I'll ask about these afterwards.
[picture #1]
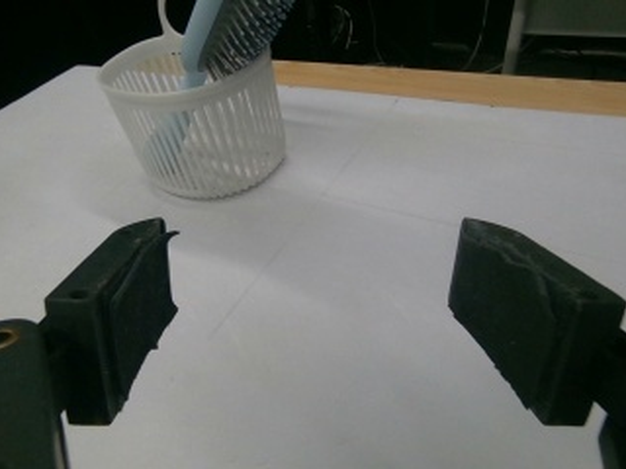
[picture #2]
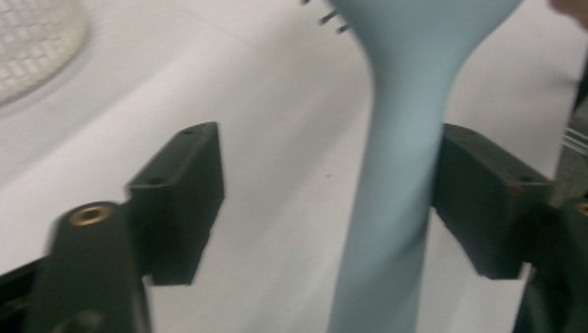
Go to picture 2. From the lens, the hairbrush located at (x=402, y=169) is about 9.3 centimetres away.
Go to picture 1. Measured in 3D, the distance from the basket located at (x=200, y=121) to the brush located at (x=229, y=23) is 6.3 centimetres.
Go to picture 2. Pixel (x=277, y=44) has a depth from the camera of 25.3 centimetres.
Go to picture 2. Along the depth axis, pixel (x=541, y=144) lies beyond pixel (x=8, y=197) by 3.8 centimetres.
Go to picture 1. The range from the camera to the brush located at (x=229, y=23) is 23.8 centimetres.
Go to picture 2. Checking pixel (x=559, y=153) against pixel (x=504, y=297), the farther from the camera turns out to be pixel (x=559, y=153).
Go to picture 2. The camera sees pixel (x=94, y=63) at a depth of 23.1 centimetres.
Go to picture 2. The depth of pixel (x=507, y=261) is 7.3 centimetres.
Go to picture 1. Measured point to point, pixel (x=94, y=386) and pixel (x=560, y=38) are 215.9 centimetres apart.
